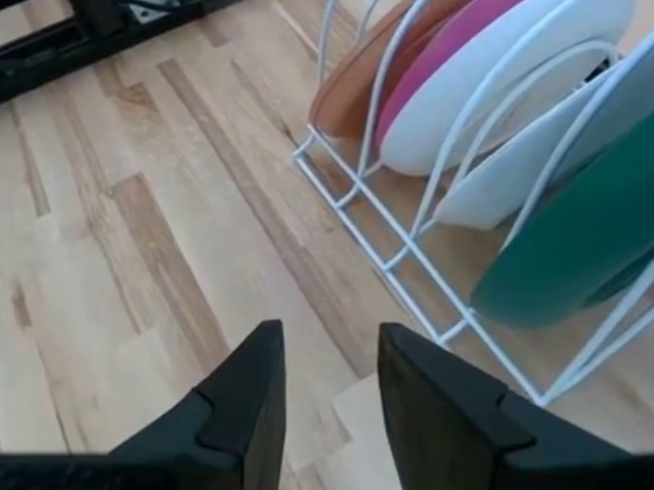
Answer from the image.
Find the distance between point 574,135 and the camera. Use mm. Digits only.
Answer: 243
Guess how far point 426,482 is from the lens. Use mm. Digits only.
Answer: 81
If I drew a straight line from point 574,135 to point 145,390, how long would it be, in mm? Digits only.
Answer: 319
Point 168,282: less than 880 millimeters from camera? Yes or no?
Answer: Yes.
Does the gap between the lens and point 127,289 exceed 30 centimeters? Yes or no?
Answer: Yes.
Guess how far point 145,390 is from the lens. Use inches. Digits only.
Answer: 14.9
